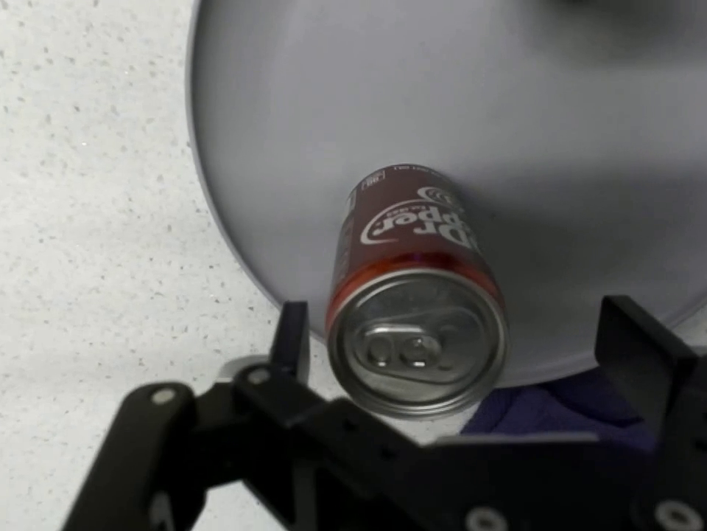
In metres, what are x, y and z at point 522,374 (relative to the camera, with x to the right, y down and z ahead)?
(0.086, 0.055, 0.275)

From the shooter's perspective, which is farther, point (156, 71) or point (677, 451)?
point (156, 71)

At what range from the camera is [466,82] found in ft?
0.744

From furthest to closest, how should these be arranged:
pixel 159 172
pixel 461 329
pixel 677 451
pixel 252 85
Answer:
pixel 159 172 → pixel 252 85 → pixel 461 329 → pixel 677 451

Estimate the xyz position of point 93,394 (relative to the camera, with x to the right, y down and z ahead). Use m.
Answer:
(-0.144, 0.071, 0.299)

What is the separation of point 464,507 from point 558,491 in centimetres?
2.0

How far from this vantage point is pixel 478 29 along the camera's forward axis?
0.716ft

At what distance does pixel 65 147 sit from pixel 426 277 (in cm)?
18.4

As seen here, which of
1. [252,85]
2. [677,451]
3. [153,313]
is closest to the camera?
[677,451]

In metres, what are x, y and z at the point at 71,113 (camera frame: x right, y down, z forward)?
(-0.124, -0.067, 0.235)

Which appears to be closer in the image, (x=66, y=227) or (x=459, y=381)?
(x=459, y=381)

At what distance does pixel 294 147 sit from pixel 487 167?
0.087m

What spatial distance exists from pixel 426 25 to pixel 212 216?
12.1cm

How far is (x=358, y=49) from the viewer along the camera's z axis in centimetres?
22.1

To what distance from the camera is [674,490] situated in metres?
0.073

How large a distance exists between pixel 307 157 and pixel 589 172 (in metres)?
0.128

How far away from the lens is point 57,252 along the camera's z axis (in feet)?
0.862

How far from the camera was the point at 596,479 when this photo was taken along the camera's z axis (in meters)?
0.084

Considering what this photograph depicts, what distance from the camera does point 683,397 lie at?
95mm

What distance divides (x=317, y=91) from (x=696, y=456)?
19.2cm

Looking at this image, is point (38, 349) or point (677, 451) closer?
point (677, 451)

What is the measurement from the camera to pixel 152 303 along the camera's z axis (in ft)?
0.901

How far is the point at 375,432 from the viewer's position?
89 mm
